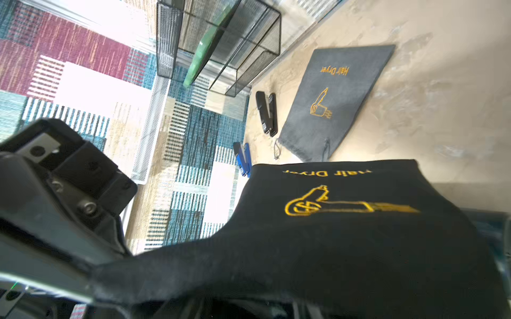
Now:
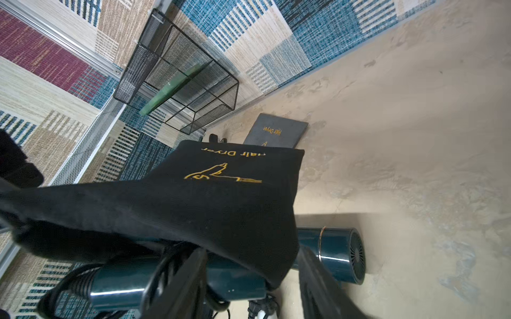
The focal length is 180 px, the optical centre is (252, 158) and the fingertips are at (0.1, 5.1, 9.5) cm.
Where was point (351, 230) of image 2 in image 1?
[505, 220]
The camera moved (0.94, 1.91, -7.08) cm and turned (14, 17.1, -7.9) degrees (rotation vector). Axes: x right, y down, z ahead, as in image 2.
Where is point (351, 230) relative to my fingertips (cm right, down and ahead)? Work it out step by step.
Same point in image 1: (505, 220)
Lens distortion: small
With the camera's turn undone = (505, 220) rotated by (-14, -17.1, 7.9) degrees = (398, 274)
Shift in x = 398 - 351 = 47 px
Pixels from centre = 398 - 252 = 146 px
Depth = (focal length · move right - pixels from centre · move ahead) / shift = (180 · 0.94 - 146 · (-7.08)) / 47 = (169.2 - (-1033.68)) / 47 = 1202.88 / 47 = 25.6 cm
Right of the camera ≈ 14.3 cm
Down from the camera ≈ 9.6 cm
Offset = (right, down, depth) - fingertips = (14.3, 9.6, 25.6) - (0.1, 5.1, 9.5) = (14.2, 4.5, 16.1) cm
Between the fingers? no
